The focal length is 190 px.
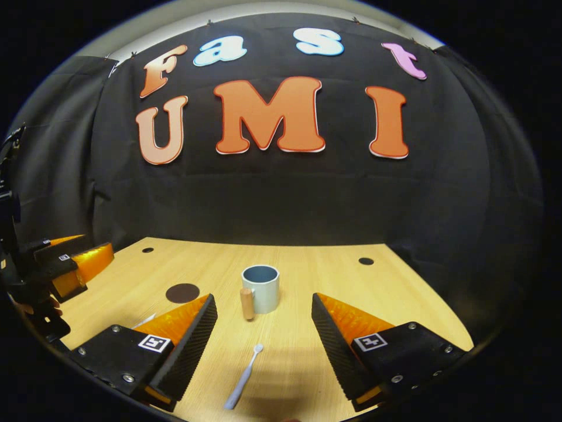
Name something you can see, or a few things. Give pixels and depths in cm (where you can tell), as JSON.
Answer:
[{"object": "handled cup", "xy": [261, 288], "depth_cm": 34.2}, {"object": "toothbrush", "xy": [244, 377]}, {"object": "bench", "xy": [307, 264], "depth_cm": 59.7}]

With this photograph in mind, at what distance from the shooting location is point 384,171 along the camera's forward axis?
0.59 metres

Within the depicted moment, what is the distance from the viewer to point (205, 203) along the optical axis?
0.69 metres

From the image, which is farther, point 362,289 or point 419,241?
point 419,241

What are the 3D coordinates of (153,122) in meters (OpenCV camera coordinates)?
(-0.524, -0.434, 0.574)

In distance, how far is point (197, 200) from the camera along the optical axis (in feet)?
2.26

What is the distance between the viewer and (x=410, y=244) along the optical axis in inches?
26.79

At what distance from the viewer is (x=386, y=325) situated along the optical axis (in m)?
0.08

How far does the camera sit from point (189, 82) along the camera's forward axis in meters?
0.51

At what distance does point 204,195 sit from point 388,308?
739 millimetres

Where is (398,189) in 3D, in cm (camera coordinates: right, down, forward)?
(45.0, -9.3, 60.7)

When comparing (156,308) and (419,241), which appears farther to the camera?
(419,241)

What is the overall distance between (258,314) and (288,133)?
23.54 inches

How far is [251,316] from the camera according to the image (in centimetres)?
33.6

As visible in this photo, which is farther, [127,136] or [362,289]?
[127,136]

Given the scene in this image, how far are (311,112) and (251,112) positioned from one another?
200 millimetres

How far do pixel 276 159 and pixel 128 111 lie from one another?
792 millimetres

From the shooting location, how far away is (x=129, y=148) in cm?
61.9
